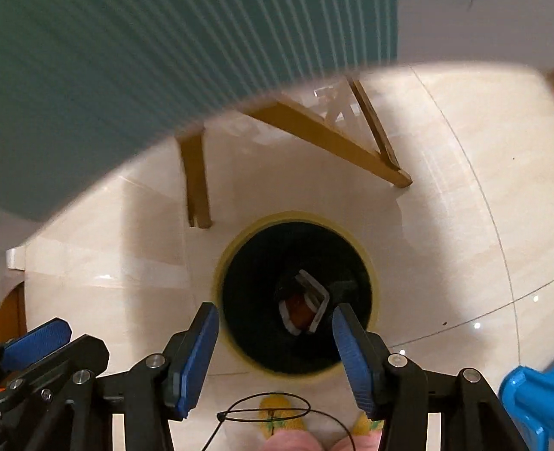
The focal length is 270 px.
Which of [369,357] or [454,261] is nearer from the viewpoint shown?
[369,357]

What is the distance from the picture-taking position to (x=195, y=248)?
0.735 metres

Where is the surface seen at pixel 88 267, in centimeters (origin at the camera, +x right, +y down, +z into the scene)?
(-78.9, 15.8, 89.4)

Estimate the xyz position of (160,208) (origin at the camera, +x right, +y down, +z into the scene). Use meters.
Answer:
(-0.384, -0.062, 0.819)

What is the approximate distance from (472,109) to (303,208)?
0.594m

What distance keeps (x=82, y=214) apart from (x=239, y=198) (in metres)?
0.848

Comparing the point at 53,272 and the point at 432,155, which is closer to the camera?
the point at 432,155

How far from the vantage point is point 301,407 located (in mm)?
532

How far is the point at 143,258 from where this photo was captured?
79.6cm

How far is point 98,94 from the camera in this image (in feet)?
0.208

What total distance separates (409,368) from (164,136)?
0.408 feet

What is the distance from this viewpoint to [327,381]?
0.539 metres

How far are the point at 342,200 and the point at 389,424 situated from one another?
60.4 centimetres

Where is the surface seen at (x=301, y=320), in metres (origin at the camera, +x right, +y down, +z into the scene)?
(0.054, 0.204, 0.547)

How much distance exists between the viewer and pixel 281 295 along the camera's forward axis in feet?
1.848

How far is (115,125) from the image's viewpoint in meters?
0.083

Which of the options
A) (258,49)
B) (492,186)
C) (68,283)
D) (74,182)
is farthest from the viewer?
(68,283)

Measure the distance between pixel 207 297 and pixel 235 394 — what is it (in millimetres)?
281

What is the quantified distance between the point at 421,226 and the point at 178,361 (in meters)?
0.605

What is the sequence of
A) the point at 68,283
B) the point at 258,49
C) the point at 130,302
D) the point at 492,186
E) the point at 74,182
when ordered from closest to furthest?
the point at 258,49, the point at 74,182, the point at 492,186, the point at 130,302, the point at 68,283

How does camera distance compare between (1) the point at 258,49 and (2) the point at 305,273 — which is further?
(2) the point at 305,273

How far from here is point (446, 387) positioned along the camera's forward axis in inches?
2.33

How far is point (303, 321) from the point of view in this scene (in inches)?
21.48
